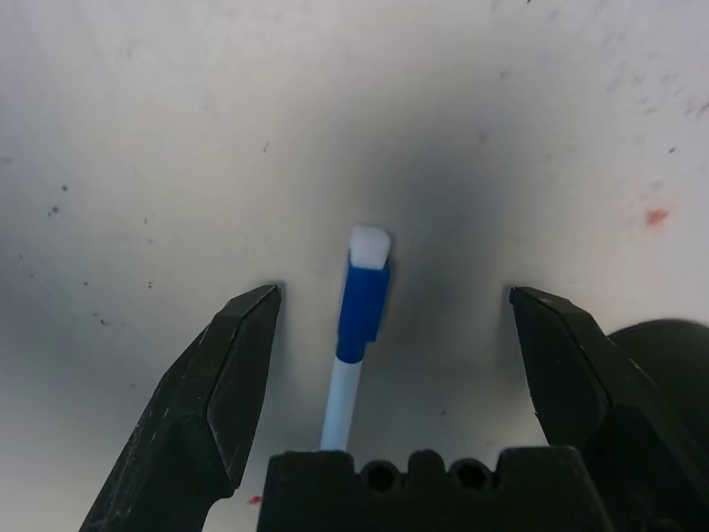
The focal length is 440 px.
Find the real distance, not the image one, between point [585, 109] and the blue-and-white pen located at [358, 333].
8.1 cm
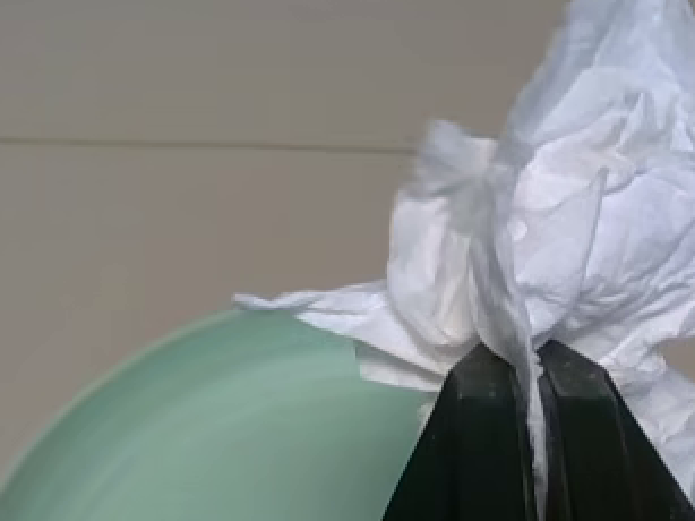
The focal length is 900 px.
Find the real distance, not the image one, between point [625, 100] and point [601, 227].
2.3 cm
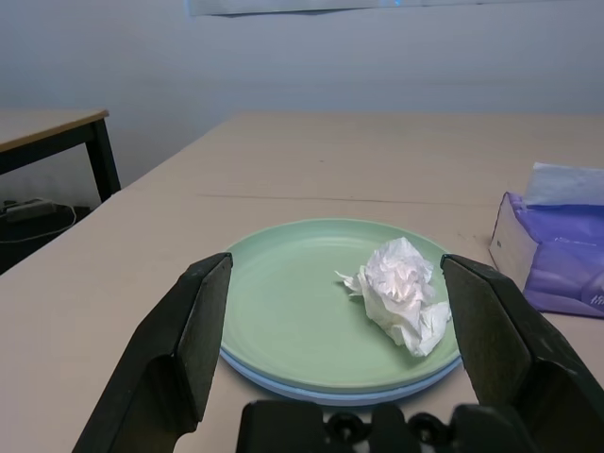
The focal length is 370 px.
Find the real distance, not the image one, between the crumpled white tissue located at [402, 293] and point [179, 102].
145.3 cm
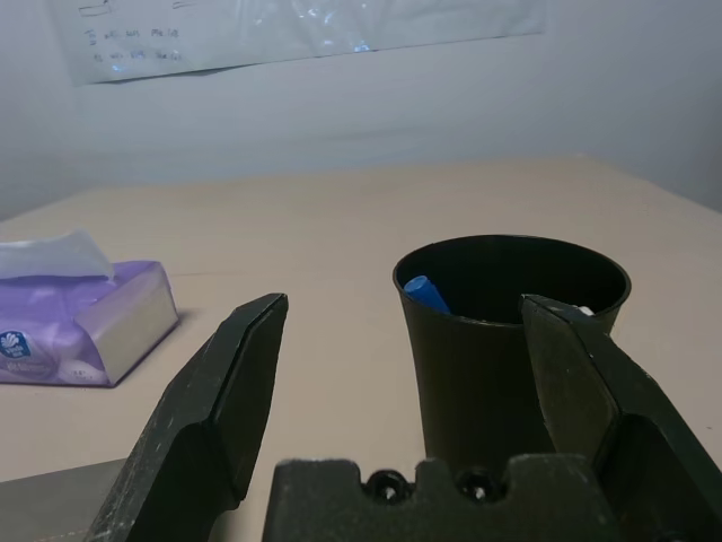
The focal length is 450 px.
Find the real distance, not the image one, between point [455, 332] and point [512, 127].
137.2 cm
